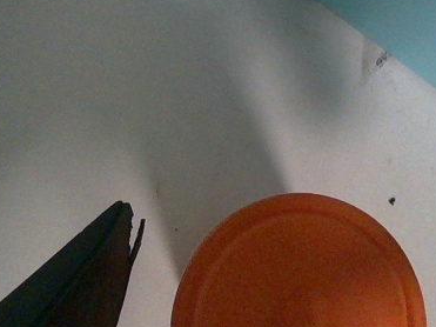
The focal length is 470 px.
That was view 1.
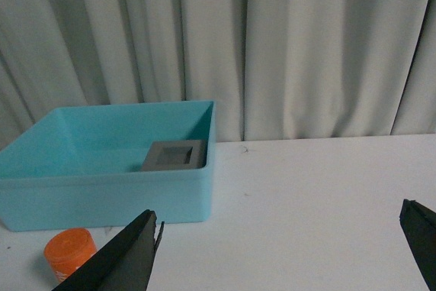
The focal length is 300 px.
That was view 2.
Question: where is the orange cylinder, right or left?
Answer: Left

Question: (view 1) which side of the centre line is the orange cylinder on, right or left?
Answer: Right

